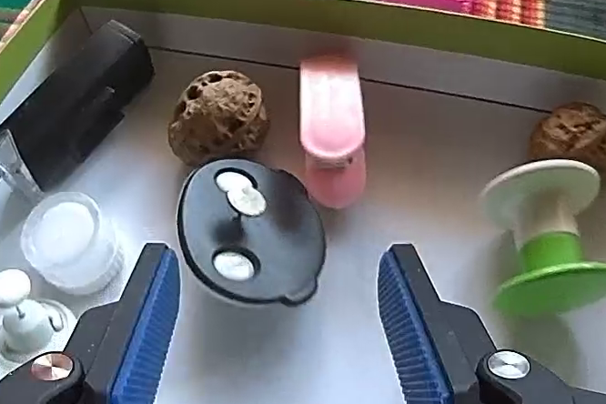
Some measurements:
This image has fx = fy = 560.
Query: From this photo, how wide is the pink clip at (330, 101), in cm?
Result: 1.7 cm
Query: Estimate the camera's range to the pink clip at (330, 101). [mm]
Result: 158 mm
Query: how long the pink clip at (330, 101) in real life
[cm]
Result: 4.7 cm
